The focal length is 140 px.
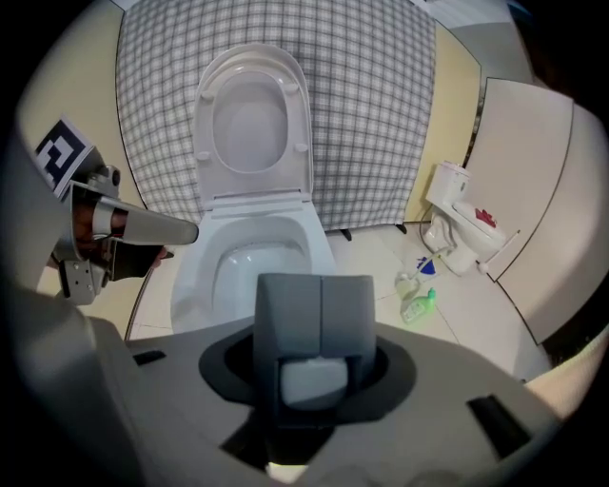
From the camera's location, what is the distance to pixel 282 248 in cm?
50.6

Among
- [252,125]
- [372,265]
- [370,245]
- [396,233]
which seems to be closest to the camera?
[252,125]

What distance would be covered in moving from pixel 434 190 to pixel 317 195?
0.898 meters

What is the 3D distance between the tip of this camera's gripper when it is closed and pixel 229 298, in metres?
0.373

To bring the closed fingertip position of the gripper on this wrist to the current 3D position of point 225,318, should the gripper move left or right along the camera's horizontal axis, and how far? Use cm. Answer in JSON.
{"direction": "left", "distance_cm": 20.9}

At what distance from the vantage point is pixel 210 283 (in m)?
0.296

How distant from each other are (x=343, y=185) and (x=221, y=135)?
0.669m

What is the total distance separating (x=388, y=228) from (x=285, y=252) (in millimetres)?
1036

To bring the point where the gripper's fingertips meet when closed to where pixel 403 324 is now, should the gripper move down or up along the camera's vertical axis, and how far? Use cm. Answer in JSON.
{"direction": "down", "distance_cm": 35.0}

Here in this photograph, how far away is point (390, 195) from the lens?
0.919 meters

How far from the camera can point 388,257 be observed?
90.0 centimetres

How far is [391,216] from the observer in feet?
3.439

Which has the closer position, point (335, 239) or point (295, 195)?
point (295, 195)

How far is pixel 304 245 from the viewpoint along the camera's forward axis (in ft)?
1.294

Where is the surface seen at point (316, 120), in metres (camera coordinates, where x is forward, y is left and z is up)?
(0.552, -0.051, 0.572)

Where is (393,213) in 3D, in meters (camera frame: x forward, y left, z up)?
(1.036, -0.706, 0.232)

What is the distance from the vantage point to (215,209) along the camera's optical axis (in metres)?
0.417

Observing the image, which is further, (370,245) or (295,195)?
(370,245)

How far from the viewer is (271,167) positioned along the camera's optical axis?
1.363ft

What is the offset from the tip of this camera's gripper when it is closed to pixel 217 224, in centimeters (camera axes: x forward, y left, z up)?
(28.4, 25.7, 10.8)

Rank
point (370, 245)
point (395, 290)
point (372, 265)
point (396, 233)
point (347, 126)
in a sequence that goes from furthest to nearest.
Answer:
point (396, 233), point (370, 245), point (372, 265), point (395, 290), point (347, 126)

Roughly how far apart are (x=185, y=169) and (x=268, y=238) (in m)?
0.626

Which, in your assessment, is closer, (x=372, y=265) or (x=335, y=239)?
(x=372, y=265)

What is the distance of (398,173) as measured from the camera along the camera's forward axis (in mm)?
818

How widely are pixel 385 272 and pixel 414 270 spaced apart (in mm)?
231

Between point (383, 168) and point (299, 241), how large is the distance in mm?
769

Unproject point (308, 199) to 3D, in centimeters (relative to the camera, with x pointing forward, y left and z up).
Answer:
(48.6, -1.2, 15.0)
